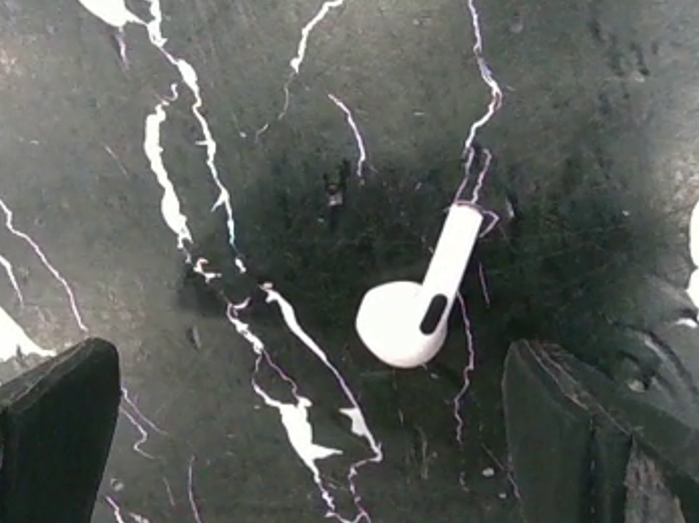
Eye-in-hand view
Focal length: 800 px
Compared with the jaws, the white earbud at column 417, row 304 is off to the right.
